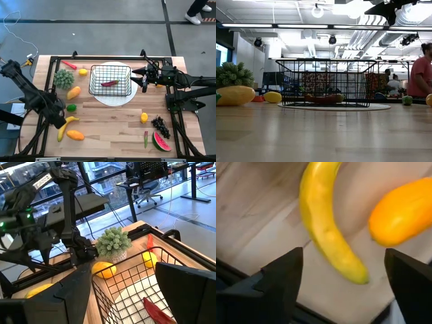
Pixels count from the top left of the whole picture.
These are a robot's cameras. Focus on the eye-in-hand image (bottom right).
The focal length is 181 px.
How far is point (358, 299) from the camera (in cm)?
30.3
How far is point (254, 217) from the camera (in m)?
0.211
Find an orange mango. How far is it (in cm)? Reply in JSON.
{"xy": [408, 210], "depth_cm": 20.0}
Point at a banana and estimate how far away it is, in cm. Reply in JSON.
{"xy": [327, 219], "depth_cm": 19.9}
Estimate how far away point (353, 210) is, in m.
0.243
